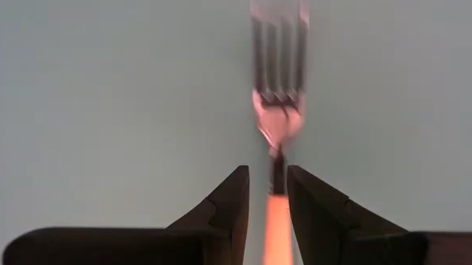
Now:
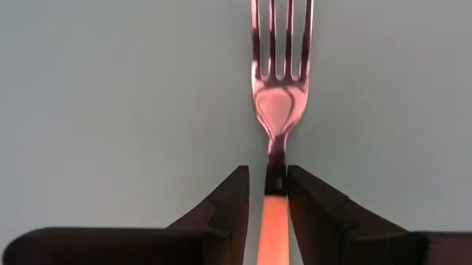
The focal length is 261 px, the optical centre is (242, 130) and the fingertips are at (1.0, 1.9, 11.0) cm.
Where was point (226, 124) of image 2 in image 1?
[230, 130]
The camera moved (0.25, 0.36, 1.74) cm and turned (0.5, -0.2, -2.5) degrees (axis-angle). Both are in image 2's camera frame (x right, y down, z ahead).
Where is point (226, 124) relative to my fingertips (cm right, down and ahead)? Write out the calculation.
In image 1: (230, 130)
Lens distortion: small
Without the rotation = (230, 130) rotated by (-0.5, 0.2, 2.5) degrees = (231, 132)
Disparity in y = 132 - 124 = 8 px, too small to triangulate
Depth ≈ 11.5 cm
Right of the camera = (x - centre x) * depth / focal length = (226 - 242) * 11.5 / 261 = -0.7 cm
Down from the camera = (y - centre y) * depth / focal length = (124 - 130) * 11.5 / 261 = -0.3 cm
Offset = (right, down, depth) - fingertips = (-0.7, -0.3, 11.5) - (1.0, 1.9, 11.0) = (-1.7, -2.2, 0.5) cm
Between the fingers? no
